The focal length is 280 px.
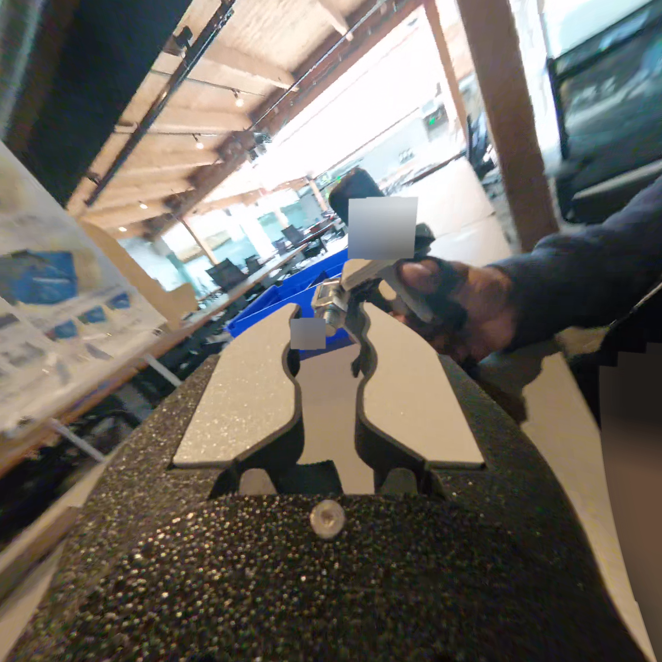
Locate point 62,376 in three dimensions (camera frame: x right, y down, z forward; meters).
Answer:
(-0.362, 0.061, 0.374)

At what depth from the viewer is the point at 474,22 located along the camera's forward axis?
122.2cm

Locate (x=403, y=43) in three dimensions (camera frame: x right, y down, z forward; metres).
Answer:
(1.201, -4.757, 4.598)

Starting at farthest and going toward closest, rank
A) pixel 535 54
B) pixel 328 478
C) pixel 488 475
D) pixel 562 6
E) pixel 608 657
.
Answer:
pixel 535 54, pixel 562 6, pixel 328 478, pixel 488 475, pixel 608 657

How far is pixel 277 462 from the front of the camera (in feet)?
0.232

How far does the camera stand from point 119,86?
2136 mm

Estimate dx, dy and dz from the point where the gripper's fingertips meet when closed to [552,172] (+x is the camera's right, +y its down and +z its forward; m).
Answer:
(0.878, -0.617, 0.959)

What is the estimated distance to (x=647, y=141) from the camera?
1094mm

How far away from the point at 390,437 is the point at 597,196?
1.550 m

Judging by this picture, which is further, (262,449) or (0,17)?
(0,17)

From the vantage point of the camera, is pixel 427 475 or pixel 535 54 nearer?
pixel 427 475

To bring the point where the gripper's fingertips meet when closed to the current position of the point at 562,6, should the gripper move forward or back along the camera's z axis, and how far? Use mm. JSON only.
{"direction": "forward", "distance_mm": 2776}

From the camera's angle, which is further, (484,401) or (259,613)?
(484,401)

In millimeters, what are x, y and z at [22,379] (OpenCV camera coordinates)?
(-386, 60, 347)

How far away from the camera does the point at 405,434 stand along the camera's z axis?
68 mm

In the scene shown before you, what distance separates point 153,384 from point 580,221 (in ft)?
8.612

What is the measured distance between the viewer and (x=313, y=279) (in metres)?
0.639

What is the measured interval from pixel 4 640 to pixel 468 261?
72.0 cm

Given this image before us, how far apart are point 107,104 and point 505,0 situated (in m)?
2.806

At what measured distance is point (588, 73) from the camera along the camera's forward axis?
1093 millimetres

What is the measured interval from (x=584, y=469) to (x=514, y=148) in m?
1.769

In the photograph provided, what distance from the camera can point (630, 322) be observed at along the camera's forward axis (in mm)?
234

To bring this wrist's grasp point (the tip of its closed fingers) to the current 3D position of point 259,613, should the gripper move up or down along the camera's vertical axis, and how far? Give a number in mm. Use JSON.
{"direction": "down", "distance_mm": 51}

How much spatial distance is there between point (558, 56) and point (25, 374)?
1.884 meters

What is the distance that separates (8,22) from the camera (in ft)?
5.219

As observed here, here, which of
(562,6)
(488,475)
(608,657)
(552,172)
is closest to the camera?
(608,657)

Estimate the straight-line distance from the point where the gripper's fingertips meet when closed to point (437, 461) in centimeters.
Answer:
9.4
